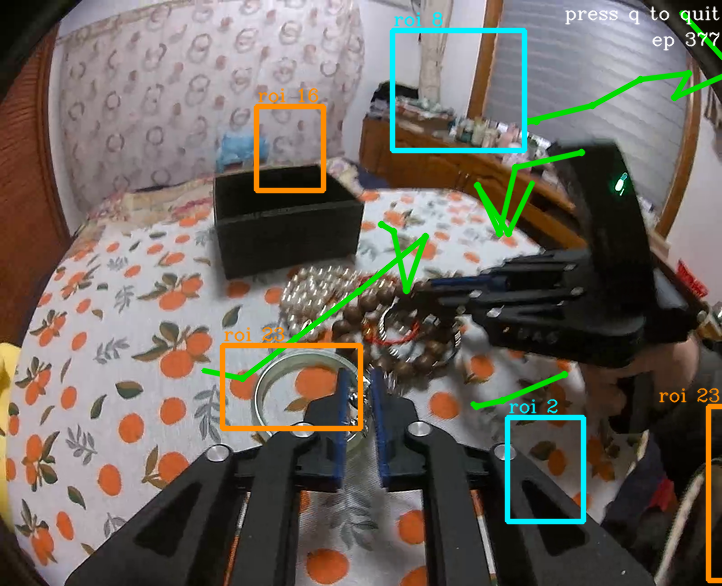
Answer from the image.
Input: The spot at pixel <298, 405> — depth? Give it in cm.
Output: 15.4 centimetres
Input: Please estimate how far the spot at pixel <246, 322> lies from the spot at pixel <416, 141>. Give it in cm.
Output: 181.2 centimetres
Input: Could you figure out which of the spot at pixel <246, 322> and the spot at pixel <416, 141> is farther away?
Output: the spot at pixel <416, 141>
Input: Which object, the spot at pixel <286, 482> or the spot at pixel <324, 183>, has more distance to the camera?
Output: the spot at pixel <324, 183>
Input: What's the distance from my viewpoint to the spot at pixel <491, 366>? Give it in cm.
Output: 19.3 centimetres
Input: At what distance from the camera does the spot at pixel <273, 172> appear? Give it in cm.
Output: 28.4 centimetres
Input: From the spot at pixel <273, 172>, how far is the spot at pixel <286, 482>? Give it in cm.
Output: 31.3 centimetres
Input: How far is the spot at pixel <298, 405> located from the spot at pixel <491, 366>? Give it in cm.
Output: 14.3 centimetres
